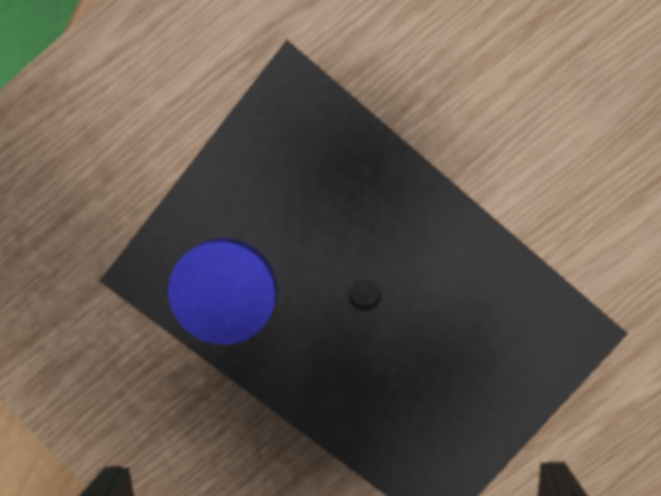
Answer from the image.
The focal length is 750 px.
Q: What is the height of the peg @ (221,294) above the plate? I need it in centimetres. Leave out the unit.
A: 1.1
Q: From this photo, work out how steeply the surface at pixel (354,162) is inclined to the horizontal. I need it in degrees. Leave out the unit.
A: 0
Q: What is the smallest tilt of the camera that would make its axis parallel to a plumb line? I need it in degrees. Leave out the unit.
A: 10
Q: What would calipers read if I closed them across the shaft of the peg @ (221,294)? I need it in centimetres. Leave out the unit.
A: 4.2
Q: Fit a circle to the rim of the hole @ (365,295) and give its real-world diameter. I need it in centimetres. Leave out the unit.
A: 1.4
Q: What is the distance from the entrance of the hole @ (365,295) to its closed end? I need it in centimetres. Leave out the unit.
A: 1.0
